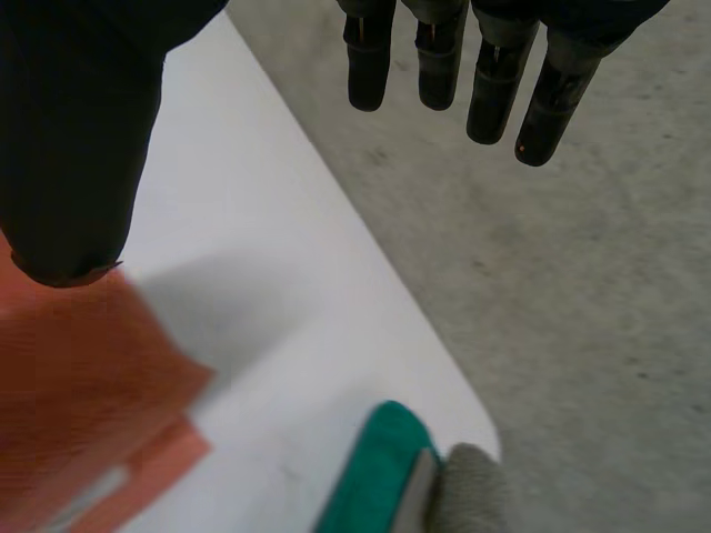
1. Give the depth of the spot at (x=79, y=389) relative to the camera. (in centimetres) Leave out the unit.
21.9
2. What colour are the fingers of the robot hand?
Black
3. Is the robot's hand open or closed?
Open
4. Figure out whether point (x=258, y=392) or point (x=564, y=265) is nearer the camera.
point (x=258, y=392)
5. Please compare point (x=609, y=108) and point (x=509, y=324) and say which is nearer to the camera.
point (x=609, y=108)
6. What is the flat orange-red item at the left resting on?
A white tabletop
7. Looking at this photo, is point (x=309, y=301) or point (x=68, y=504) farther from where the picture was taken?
point (x=309, y=301)
